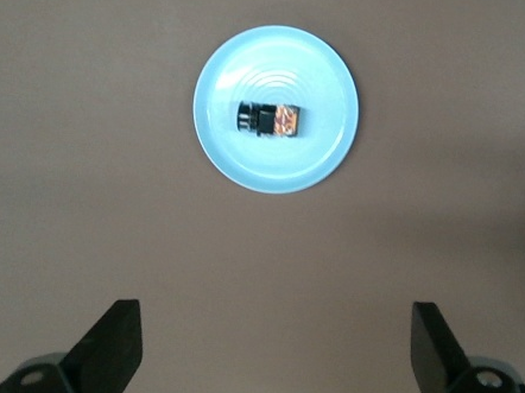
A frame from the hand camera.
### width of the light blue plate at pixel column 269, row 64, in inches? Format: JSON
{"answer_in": 7.3}

